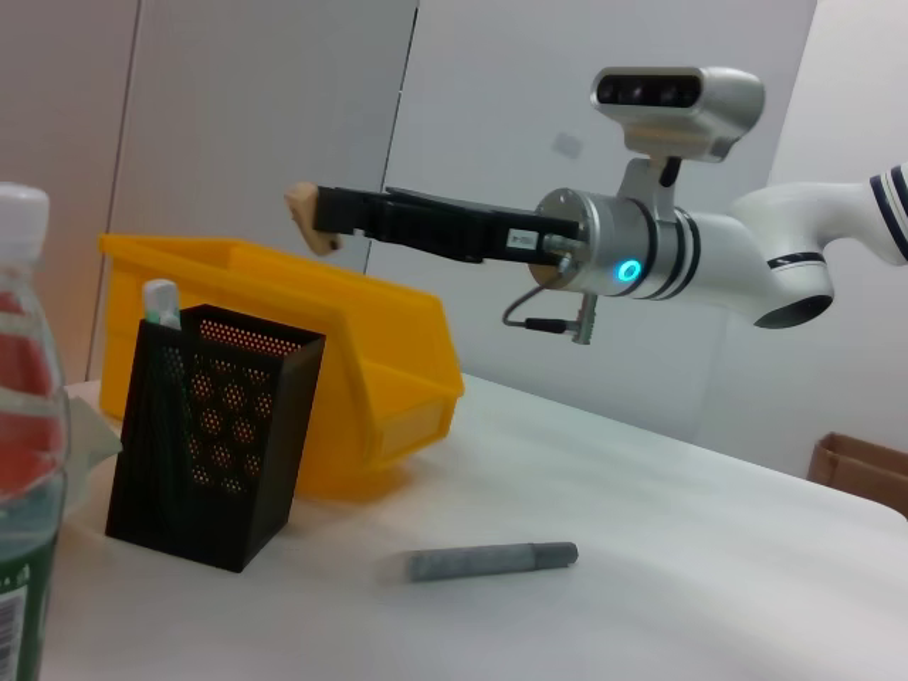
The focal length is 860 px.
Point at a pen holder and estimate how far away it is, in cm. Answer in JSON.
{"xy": [222, 389], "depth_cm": 40.9}
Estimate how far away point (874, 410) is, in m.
2.93
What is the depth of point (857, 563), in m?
0.64
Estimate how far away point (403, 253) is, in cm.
101.6
